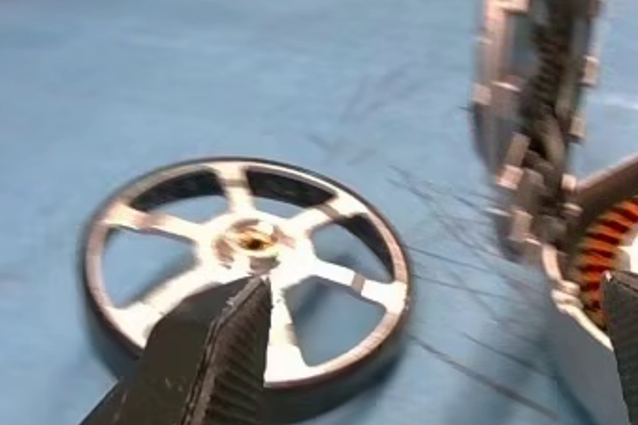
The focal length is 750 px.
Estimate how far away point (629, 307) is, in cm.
9.9
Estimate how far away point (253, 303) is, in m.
0.10
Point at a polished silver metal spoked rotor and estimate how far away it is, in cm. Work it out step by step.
Pixel: (245, 239)
Edge pixels: (90, 228), (408, 314)
Size in pixels = sqrt((408 - 90)^2 + (314 - 228)^2) = 329 px
True size ≈ 9.3 cm
Distance = focal length * true size / size in pixels = 750 * 9.3 / 329 = 21.2 cm
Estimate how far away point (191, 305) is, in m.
0.09
